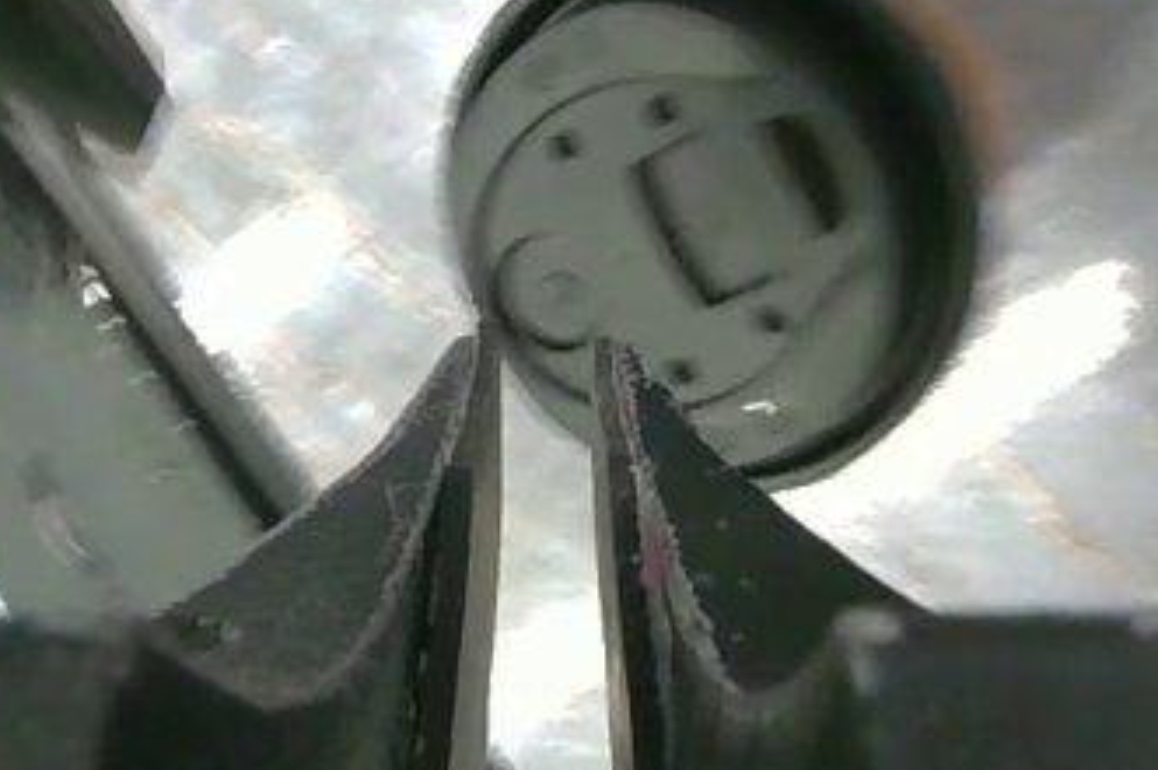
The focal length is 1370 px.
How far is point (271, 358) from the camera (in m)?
0.378
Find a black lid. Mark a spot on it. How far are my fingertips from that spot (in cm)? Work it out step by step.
Where the fingertips would meet: at (546, 373), depth ≈ 14.9 cm
Black lid: at (704, 159), depth ≈ 19.7 cm
Forward = object depth − fingertip depth = 19.7 − 14.9 = 4.8 cm
Right of the fingertips ≈ 2.2 cm
Down from the fingertips ≈ -2.4 cm
Total distance = √(forward² + right² + down²) = √(4.8² + 2.2² + (-2.4)²) = 5.8 cm
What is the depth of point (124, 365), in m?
0.402
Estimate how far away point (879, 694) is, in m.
0.035
